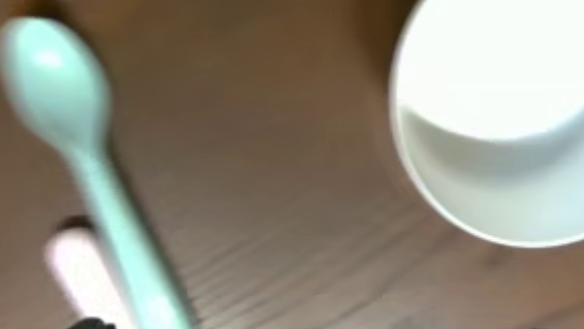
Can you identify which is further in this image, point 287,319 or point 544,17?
point 287,319

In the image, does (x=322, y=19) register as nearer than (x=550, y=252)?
Yes

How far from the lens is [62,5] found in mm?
264

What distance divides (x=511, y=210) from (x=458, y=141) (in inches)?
1.50

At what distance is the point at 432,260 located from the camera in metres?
0.30

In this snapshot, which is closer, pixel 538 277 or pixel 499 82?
pixel 499 82

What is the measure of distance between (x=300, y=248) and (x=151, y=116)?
3.41 inches

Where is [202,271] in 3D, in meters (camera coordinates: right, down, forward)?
(-0.039, 0.047, 0.294)

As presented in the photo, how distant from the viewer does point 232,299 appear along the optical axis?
0.980 ft

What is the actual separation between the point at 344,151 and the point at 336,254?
48 millimetres

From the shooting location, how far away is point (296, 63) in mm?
276

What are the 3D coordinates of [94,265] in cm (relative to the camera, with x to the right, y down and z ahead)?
(-8.3, 4.2, 28.3)

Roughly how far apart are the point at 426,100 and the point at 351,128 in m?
0.04

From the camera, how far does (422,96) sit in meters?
0.28

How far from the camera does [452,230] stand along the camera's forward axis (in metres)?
0.30

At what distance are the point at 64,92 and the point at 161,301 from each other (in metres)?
0.10

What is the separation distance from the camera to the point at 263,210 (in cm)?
29.0

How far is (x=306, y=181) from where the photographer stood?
0.29 metres

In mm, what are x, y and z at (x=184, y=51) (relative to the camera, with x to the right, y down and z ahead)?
(-44, -47, 272)

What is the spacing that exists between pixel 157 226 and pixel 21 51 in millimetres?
90

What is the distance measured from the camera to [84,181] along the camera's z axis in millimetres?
273
